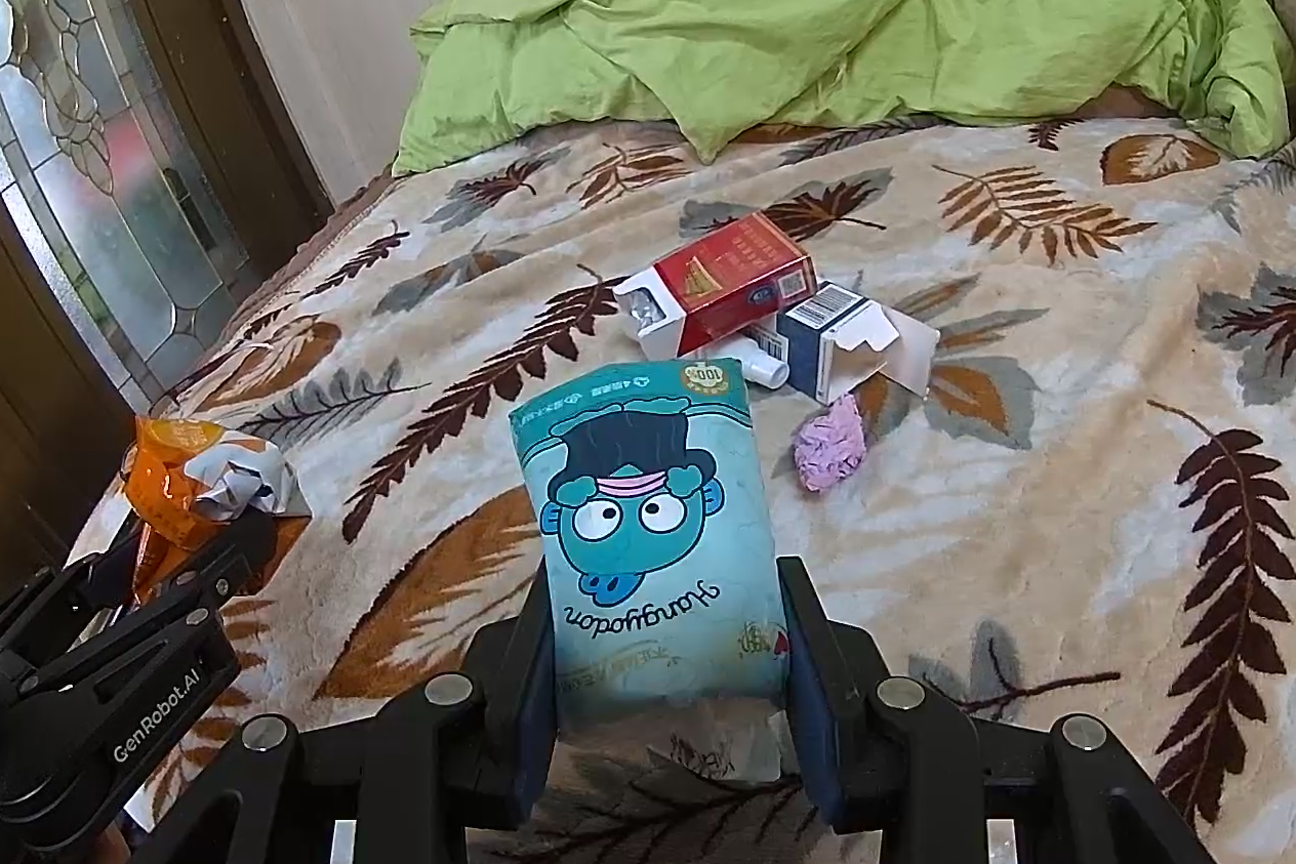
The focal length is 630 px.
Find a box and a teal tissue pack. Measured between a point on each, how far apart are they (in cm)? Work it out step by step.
Box: pixel (743, 272), depth: about 29.0 cm
Teal tissue pack: pixel (636, 457), depth: about 11.4 cm
Offset in the image plane: about 8.3 cm
Depth offset = 29.0 - 11.4 = 17.6 cm
Straight-line distance = sqrt(offset in the image plane^2 + depth offset^2) = sqrt(8.3^2 + 17.6^2) = 19.5 cm
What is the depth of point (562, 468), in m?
0.11
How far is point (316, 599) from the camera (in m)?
0.25
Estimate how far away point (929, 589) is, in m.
0.19
